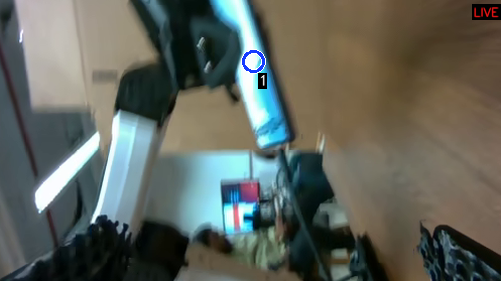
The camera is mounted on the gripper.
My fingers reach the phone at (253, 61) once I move 22 millimeters left, 11 millimeters up and 161 millimeters forward.
